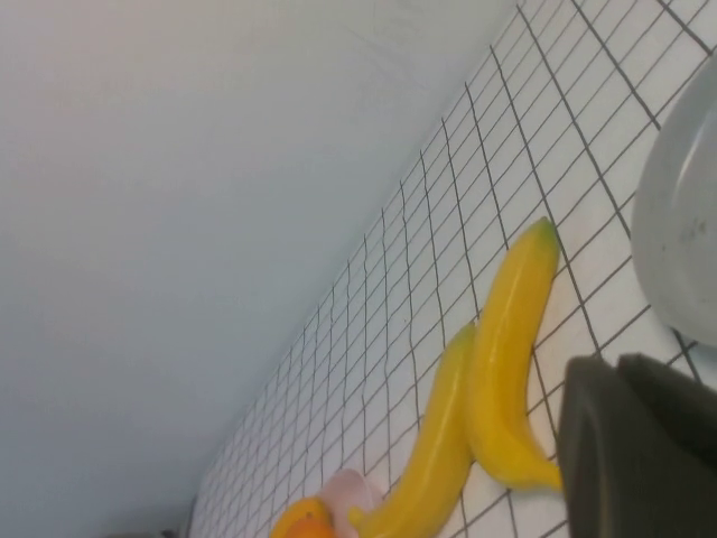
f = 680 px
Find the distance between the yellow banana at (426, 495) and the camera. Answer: About 0.450 m.
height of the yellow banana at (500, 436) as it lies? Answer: About 0.034 m.
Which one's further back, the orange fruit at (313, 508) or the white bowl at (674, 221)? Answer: The orange fruit.
